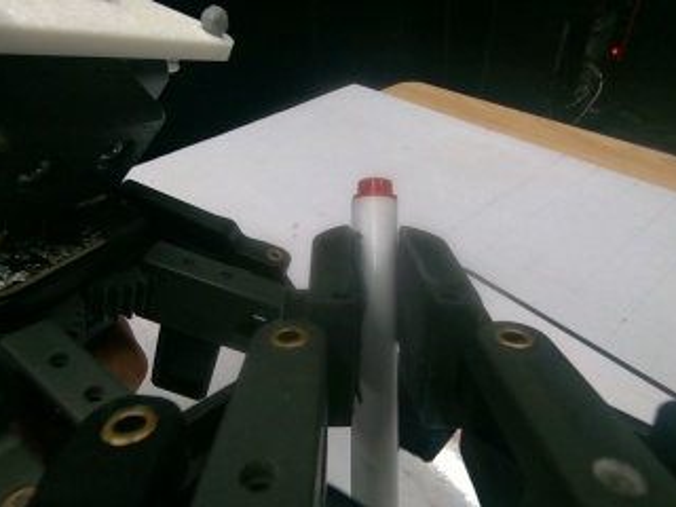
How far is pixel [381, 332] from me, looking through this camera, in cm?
It's roughly 9.3 cm from the lens.
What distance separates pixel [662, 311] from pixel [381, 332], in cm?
About 23.6 cm, straight-line.
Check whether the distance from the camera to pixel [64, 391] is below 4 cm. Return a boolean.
false
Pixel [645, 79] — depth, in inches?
I'd say 61.3 in.
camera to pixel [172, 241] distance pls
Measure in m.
It's 0.131 m away.
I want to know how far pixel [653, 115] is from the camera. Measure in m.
1.562 m, roughly.
